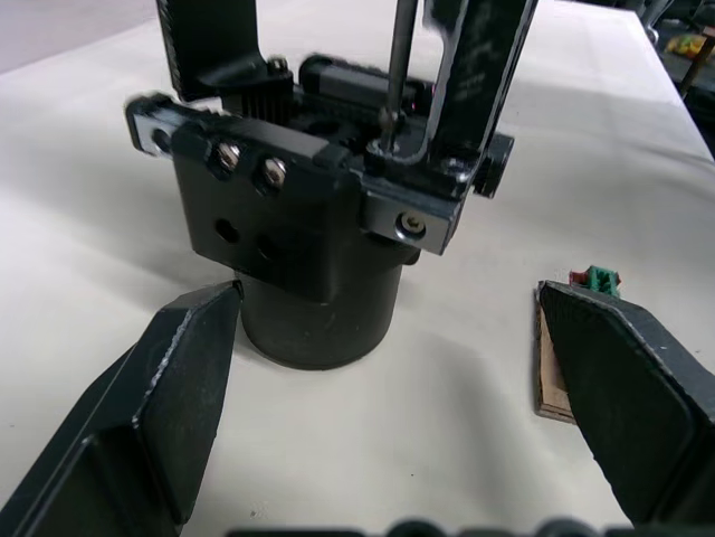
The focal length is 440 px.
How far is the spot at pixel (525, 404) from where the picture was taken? 4.6 inches
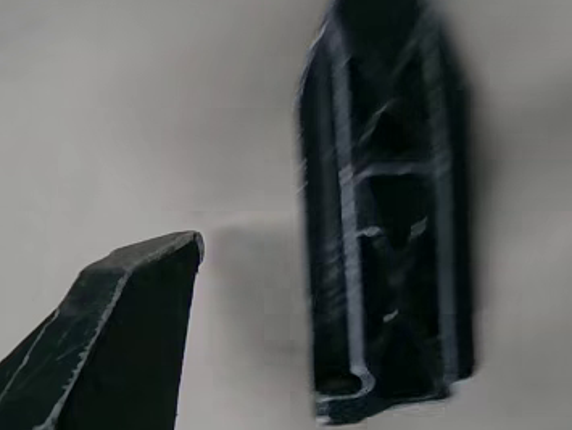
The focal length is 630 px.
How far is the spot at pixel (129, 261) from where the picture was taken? 3.4 inches
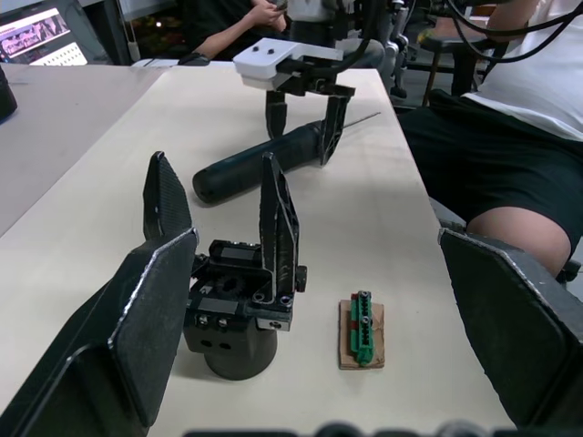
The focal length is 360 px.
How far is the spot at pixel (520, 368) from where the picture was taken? 2.7 inches
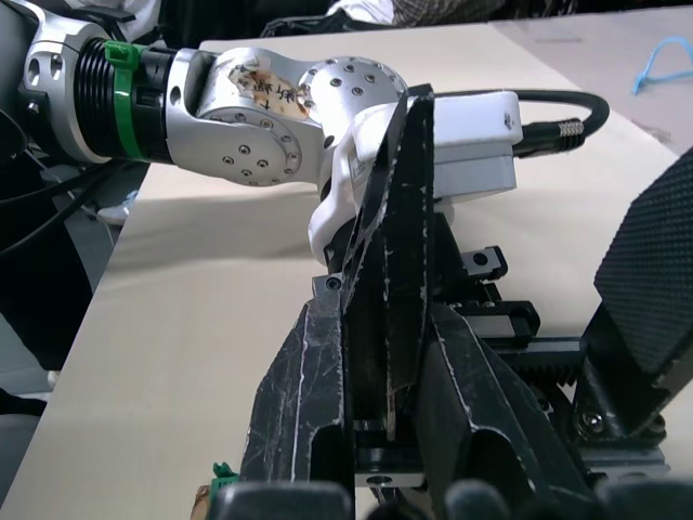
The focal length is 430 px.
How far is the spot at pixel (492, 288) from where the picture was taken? 5.5 inches
